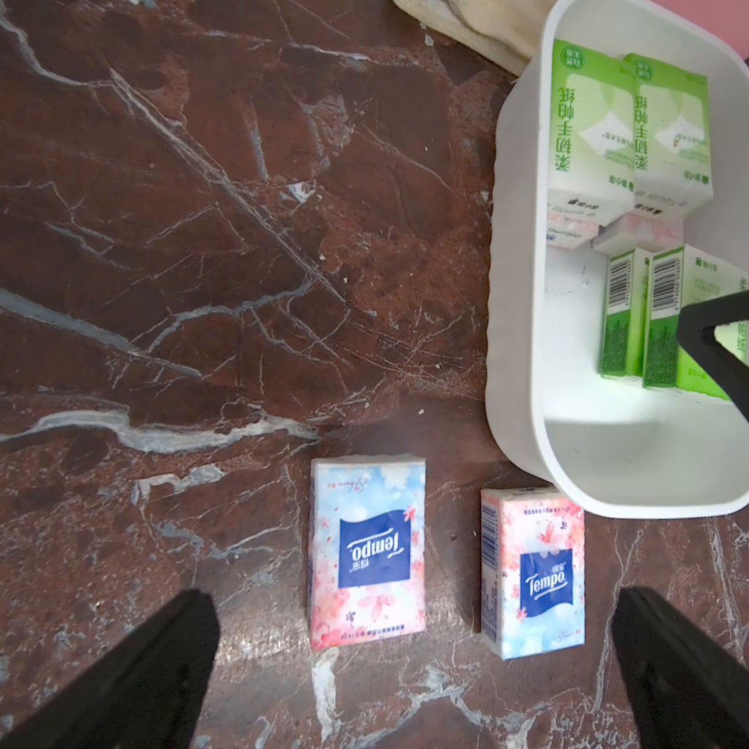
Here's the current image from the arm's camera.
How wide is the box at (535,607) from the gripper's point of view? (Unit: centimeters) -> ~5.5 centimeters
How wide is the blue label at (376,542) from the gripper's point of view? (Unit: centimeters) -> ~3.2 centimeters
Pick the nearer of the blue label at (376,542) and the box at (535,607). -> the blue label
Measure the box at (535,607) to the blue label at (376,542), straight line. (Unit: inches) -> ~3.7 inches
